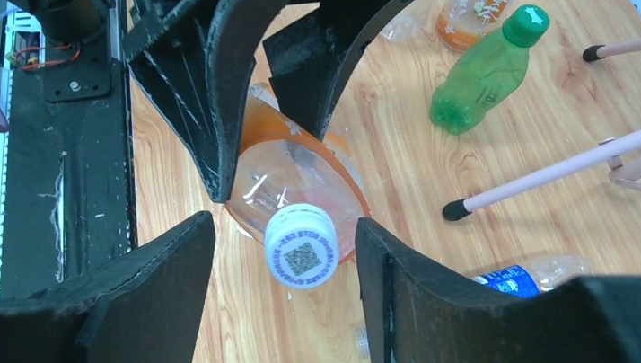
> Say the depth of the point at (625,320).
3.2cm.
> The point at (621,129) and the point at (164,353): which is further from the camera?
The point at (621,129).
> How much distance separates the camera from the point at (28,343)?
4.8cm.
> which of the point at (64,253) and the point at (207,3) does the camera see from farther away
The point at (64,253).
> Roughly how far is the point at (64,253) from the point at (621,129) in the actual scene?
64.6cm.
> Estimate the distance between the camera and the point at (92,191).
37.9cm.
> how far is the point at (207,3) from the point at (625,320) in real life
12.0cm.
